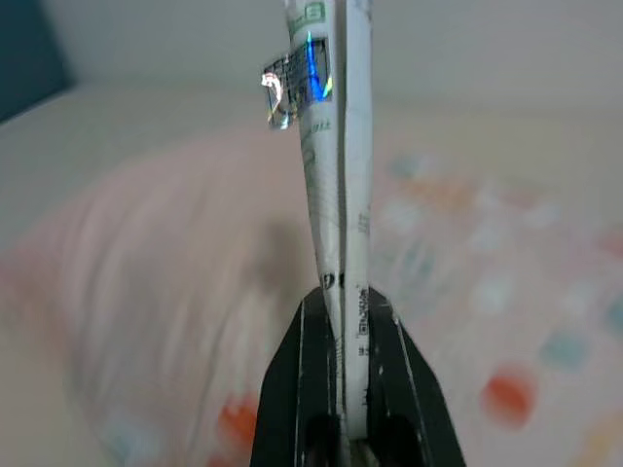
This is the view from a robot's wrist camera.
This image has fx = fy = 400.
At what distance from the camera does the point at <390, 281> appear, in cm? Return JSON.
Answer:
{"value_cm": 24.3}
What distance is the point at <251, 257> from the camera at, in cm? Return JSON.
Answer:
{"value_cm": 27.0}
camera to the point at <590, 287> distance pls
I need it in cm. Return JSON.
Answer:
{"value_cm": 21.7}
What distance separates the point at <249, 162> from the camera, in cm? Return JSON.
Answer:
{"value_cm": 37.1}
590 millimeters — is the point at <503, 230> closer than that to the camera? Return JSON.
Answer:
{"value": true}
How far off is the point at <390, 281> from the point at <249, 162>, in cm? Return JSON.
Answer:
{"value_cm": 19.2}
